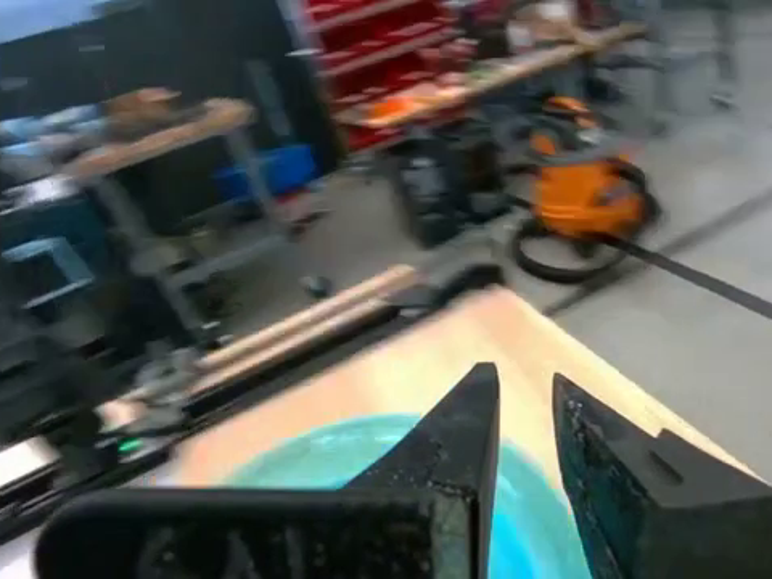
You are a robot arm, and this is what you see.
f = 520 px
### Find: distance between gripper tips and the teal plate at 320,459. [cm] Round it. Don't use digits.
thirteen centimetres

